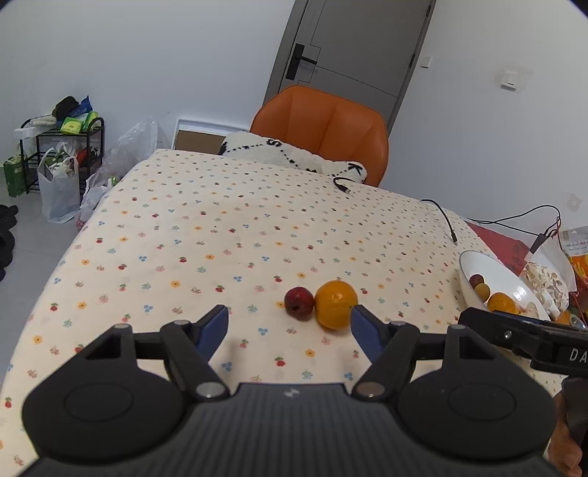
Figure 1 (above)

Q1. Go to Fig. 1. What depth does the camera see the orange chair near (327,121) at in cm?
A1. about 90.3cm

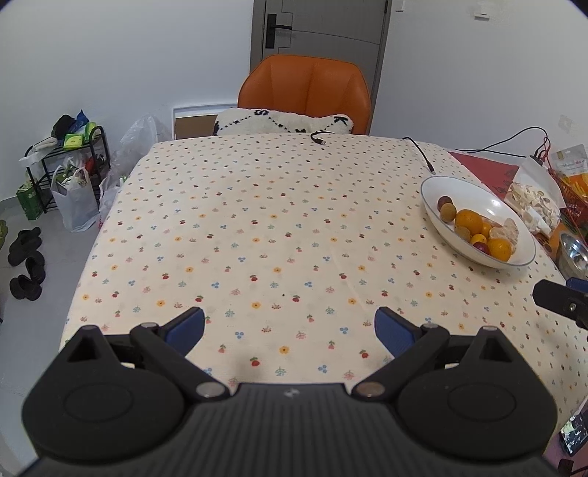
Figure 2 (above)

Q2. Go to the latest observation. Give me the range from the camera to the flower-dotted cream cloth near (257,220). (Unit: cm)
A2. about 33.2cm

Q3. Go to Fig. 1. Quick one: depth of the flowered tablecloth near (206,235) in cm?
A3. about 27.4cm

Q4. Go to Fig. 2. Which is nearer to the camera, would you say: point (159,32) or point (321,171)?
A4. point (321,171)

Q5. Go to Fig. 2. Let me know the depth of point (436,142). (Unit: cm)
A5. about 122.0cm

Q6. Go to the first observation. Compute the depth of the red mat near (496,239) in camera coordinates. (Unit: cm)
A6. about 62.0cm

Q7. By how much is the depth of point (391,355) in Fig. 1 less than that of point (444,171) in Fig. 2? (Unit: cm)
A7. 44.1cm

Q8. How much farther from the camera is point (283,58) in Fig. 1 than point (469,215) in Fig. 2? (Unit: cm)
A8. 101.6cm

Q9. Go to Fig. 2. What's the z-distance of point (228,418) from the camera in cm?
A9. about 4.9cm

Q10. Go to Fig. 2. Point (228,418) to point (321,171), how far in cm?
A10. about 43.0cm

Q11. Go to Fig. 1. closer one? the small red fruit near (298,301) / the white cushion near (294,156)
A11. the small red fruit

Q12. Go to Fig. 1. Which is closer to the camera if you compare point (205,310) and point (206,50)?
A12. point (205,310)

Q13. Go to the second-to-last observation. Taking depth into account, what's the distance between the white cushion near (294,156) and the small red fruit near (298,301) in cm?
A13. about 70.9cm

